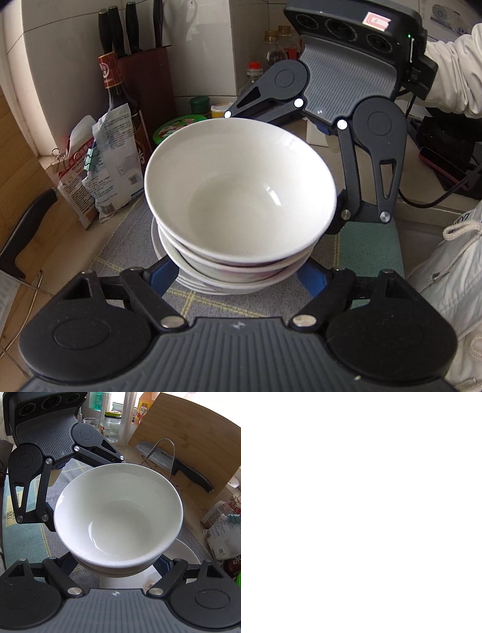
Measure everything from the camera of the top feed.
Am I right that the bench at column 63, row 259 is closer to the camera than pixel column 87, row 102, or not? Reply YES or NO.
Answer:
YES
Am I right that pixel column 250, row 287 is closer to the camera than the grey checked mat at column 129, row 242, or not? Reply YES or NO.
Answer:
YES
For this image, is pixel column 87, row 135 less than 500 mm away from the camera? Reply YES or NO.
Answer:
YES
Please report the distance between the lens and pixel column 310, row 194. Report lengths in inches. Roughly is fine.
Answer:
Its depth is about 6 in.
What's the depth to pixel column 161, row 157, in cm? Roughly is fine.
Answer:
About 12 cm.
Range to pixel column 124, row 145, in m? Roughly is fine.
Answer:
Looks like 0.31 m.
